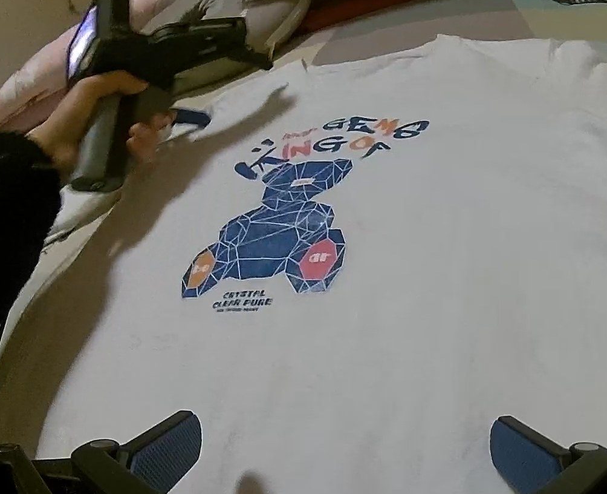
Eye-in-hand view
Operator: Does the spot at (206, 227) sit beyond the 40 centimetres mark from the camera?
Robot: No
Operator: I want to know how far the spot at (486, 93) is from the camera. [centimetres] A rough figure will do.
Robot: About 29 centimetres
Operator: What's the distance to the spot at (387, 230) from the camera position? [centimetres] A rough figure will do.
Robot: About 23 centimetres
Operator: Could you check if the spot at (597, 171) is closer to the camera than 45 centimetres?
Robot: Yes
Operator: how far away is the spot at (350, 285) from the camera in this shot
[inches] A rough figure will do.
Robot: About 8 inches
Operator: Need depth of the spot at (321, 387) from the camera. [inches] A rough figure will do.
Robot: About 7 inches
